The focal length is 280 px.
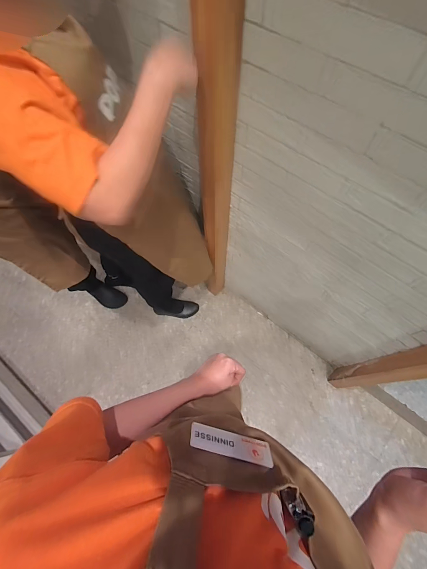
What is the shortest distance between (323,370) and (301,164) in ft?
3.615

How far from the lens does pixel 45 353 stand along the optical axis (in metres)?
1.399

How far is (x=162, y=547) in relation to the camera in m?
0.156

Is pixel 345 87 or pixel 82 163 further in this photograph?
pixel 345 87

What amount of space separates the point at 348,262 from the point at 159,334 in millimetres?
1002

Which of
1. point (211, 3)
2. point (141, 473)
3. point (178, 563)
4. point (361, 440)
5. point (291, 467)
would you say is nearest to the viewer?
point (178, 563)

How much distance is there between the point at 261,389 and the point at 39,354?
111.4cm

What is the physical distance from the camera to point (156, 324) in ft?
4.826

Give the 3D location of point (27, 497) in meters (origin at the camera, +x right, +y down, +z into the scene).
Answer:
(-0.099, 0.113, 0.148)

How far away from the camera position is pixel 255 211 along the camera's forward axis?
0.867 meters

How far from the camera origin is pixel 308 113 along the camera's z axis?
1.723 ft

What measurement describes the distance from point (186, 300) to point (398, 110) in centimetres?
122.8

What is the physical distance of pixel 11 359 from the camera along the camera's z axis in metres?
1.369

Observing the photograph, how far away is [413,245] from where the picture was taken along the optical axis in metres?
0.590

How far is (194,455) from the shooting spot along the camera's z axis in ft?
0.737

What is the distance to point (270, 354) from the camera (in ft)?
4.660

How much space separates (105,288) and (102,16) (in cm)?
111.6

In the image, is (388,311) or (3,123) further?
(388,311)

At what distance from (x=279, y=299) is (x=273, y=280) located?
125 millimetres

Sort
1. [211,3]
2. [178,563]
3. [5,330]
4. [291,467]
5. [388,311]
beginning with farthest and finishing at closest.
[5,330] → [388,311] → [211,3] → [291,467] → [178,563]

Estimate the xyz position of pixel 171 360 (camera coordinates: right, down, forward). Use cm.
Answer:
(-20.7, 38.0, 139.0)

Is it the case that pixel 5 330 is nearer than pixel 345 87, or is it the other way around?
pixel 345 87

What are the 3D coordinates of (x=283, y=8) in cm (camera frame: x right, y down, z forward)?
(10.6, -42.2, 42.6)
